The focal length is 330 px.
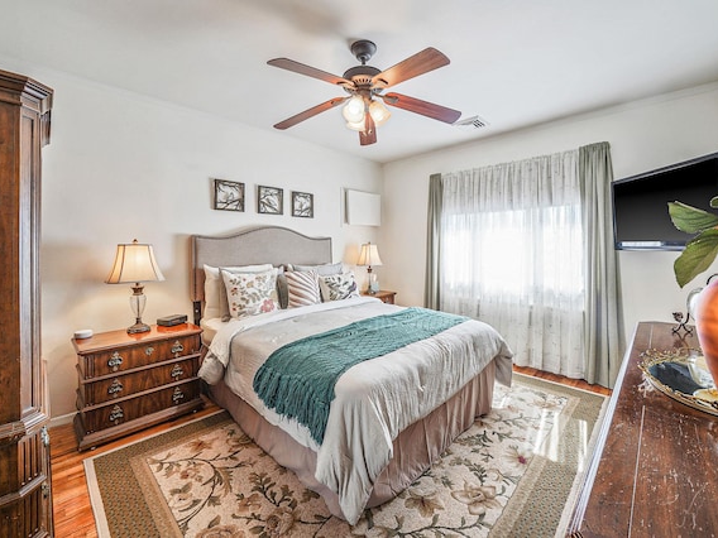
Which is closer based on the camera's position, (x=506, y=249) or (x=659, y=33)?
(x=659, y=33)

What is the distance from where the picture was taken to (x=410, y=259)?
15.6 feet

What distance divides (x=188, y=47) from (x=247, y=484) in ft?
9.12

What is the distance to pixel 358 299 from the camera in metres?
3.62

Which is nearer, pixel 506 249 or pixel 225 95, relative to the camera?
pixel 225 95

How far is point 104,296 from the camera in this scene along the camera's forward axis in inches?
109

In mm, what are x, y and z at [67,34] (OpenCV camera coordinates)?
(-1810, -1462, 2113)

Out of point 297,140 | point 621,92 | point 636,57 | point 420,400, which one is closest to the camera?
point 420,400

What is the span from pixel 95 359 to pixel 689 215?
3061mm

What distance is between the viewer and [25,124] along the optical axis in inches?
43.3

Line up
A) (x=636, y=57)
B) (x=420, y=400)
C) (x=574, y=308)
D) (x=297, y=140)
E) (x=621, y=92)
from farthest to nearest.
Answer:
(x=297, y=140)
(x=574, y=308)
(x=621, y=92)
(x=636, y=57)
(x=420, y=400)

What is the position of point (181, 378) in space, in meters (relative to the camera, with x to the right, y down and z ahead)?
(-1.41, 0.88, 2.67)

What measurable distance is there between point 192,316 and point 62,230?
1.19 m

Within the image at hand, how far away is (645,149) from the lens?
2847mm

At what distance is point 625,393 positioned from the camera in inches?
43.9

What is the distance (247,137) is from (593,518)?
153 inches

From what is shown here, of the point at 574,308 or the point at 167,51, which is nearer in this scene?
the point at 167,51

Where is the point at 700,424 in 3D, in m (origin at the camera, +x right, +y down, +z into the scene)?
(0.98, 0.45, 0.90)

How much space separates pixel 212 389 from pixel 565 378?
3419mm

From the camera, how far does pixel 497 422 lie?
2.49 metres

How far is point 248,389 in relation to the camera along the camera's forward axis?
2220mm

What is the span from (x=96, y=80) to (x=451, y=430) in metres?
3.77

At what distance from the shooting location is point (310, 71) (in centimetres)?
188
